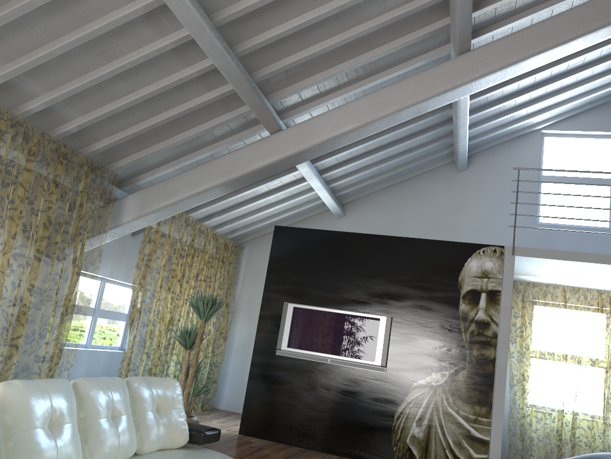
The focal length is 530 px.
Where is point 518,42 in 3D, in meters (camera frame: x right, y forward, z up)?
(2.00, 4.96, 1.75)

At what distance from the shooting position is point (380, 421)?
235 inches

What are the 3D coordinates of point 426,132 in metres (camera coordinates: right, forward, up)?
(1.60, 6.98, 1.27)

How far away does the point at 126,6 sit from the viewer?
3.76 m

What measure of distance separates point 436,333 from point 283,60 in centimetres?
343

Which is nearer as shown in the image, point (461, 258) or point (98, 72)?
point (98, 72)

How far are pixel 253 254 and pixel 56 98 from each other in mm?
4776

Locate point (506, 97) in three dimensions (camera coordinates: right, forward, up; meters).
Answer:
(2.58, 6.81, 1.69)

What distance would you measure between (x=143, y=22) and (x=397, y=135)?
385 centimetres

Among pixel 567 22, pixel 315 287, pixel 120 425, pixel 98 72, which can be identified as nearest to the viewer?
pixel 120 425

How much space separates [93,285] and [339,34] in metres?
6.94

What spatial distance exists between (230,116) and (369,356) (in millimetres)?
3103

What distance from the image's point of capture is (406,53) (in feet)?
17.4

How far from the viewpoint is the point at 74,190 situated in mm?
9933

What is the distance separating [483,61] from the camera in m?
5.00

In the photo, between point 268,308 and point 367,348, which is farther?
point 268,308

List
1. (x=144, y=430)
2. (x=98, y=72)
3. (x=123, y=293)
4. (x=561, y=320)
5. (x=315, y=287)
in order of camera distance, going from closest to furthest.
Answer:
(x=144, y=430) < (x=98, y=72) < (x=315, y=287) < (x=123, y=293) < (x=561, y=320)

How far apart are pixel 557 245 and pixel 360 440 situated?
3949mm

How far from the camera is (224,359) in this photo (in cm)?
841

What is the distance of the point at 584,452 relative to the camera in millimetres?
10916

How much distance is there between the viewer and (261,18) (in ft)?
14.0

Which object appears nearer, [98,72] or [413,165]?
[98,72]

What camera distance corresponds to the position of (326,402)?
6.17m
